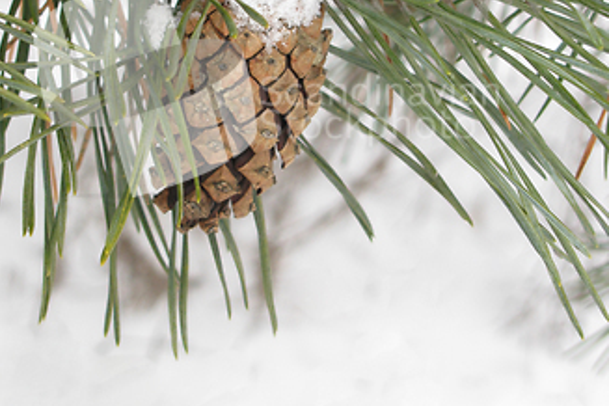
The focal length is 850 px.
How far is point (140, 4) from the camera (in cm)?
18.2
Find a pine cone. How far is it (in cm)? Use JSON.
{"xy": [241, 114], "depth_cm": 17.3}
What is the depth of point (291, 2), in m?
0.173
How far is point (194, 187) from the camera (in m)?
0.188
